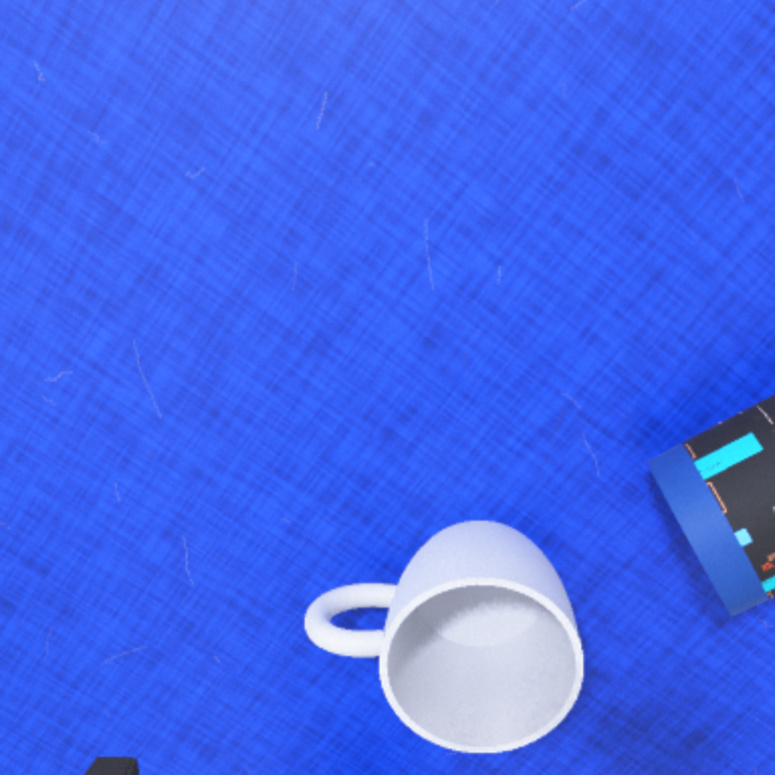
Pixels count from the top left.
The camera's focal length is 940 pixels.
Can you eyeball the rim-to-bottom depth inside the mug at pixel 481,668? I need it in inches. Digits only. 2.5
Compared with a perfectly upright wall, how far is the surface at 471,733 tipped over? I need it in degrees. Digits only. 0
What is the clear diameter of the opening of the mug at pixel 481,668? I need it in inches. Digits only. 2.8
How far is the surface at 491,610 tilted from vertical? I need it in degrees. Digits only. 90
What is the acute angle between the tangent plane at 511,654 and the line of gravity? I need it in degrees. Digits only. 12
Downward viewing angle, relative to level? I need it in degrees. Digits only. 73
